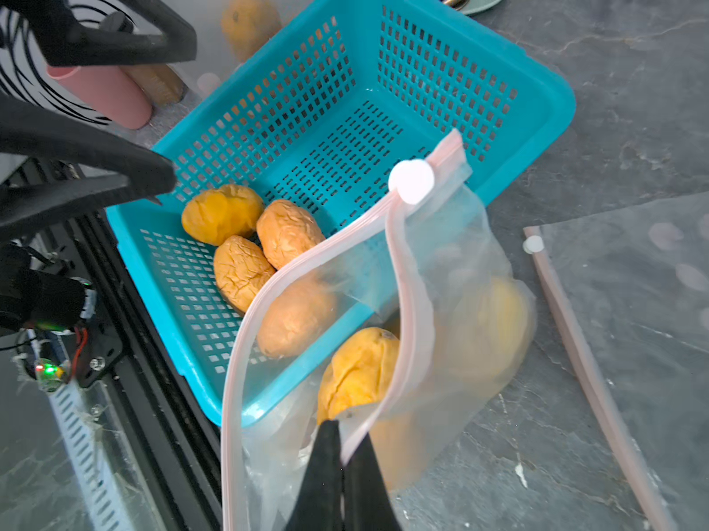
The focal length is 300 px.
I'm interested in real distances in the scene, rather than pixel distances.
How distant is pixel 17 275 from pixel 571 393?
544mm

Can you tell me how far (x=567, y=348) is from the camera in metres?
0.273

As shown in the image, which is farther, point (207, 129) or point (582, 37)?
point (582, 37)

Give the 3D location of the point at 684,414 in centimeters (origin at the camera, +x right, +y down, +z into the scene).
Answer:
(25.9, 10.9, 24.7)

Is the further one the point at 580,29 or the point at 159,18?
the point at 580,29

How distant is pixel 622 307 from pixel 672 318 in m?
0.035

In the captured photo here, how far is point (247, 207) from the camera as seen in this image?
318 mm

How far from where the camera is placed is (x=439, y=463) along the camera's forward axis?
265 mm

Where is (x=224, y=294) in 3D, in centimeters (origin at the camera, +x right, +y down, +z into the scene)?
(-13.1, 2.7, 29.2)

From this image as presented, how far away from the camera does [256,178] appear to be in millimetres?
366

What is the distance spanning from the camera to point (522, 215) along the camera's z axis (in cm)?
31.2

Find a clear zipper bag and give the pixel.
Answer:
(453, 275)

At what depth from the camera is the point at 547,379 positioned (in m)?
0.269

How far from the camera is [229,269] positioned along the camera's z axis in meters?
0.294

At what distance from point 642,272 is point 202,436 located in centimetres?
45.7

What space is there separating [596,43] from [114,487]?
70.4 centimetres

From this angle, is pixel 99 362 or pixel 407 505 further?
pixel 99 362

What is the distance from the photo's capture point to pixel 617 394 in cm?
25.7
